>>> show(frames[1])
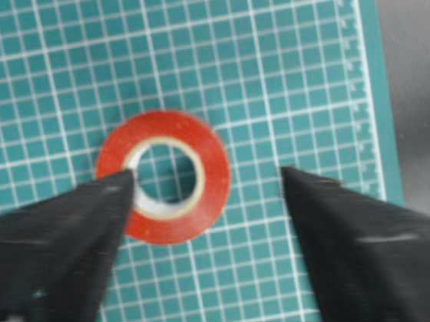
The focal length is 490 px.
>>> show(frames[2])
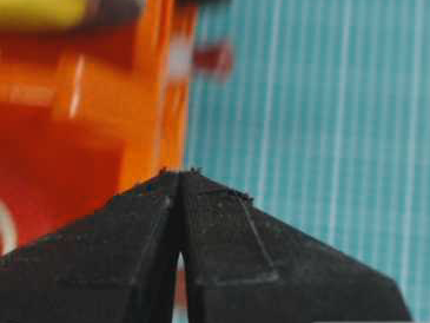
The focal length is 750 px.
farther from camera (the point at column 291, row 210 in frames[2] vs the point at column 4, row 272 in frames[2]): the point at column 291, row 210 in frames[2]
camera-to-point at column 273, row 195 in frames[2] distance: 51 centimetres
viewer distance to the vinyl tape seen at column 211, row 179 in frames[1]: 22 centimetres
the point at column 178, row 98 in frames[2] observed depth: 36 centimetres
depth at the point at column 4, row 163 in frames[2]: 29 centimetres
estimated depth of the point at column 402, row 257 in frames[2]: 12 centimetres
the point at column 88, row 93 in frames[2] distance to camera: 24 centimetres
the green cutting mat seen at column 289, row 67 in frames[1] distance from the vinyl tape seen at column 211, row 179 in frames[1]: 7 centimetres
